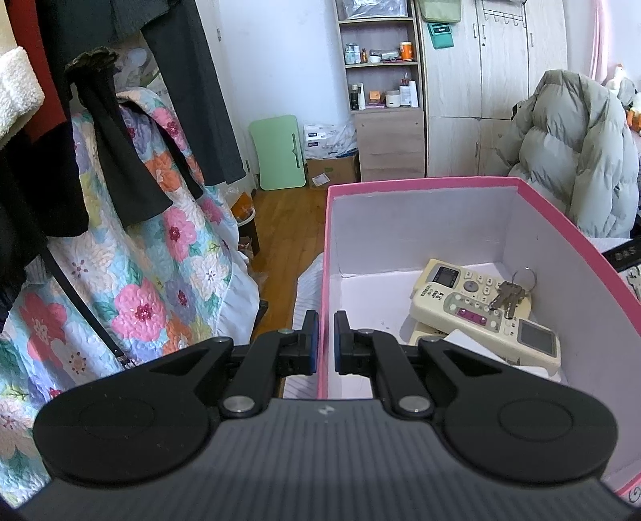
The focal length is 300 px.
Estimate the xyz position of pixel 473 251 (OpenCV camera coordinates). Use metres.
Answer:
(0.169, 0.004, 0.310)

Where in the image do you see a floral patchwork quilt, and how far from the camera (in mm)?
[132, 281], 561 mm

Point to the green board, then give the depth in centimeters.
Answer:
[279,151], 225.2 centimeters

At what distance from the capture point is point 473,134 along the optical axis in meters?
1.699

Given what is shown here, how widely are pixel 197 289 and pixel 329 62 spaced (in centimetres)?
173.1

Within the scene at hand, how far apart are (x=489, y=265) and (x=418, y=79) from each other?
1728 mm

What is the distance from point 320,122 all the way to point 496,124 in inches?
49.62

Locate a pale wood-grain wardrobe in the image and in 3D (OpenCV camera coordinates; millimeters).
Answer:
(493,80), at (1076, -1059, 1462)

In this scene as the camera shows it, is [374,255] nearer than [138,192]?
Yes

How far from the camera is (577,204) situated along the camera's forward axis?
64.3 cm

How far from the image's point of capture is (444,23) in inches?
50.77

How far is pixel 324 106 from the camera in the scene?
2010mm

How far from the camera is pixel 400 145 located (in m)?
1.847

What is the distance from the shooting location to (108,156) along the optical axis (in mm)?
588

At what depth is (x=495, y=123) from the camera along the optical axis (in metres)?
1.627

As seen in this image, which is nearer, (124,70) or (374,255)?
(374,255)

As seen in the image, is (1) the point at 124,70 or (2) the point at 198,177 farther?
(2) the point at 198,177

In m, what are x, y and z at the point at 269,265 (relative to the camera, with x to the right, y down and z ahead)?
(-0.295, 0.097, 1.584)

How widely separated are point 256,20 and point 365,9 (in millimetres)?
803

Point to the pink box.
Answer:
(327, 249)

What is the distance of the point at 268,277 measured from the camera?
150.8cm
